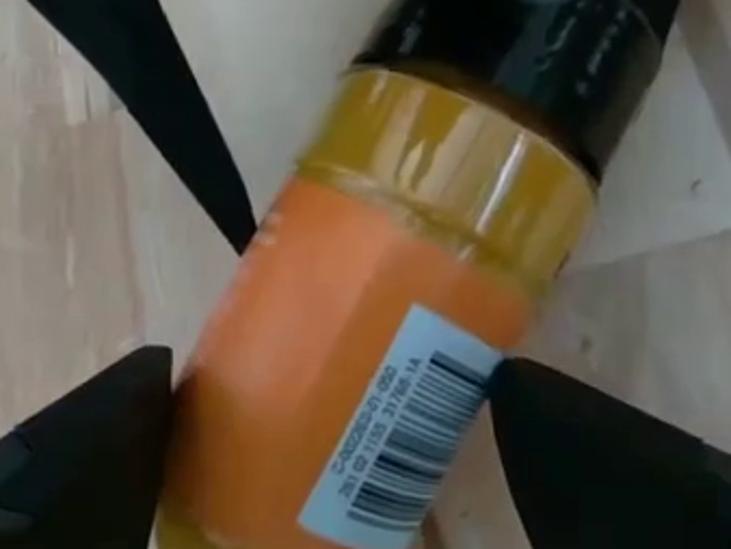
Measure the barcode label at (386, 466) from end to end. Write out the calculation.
Physical span: about 3.1 cm
Opposite edges: (346, 545), (459, 329)
Span in pixels = sqrt((459 - 346)^2 + (545 - 329)^2) = 244 px
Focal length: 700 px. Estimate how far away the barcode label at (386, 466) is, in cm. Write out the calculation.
Depth = focal length * physical span / span in pixels = 700 * 3.1 / 244 = 8.9 cm
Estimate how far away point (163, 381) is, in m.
0.09
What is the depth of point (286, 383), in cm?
8.9
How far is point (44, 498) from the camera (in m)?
0.06
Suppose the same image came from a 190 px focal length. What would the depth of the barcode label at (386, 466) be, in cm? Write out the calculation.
Depth = focal length * physical span / span in pixels = 190 * 3.1 / 244 = 2.4 cm
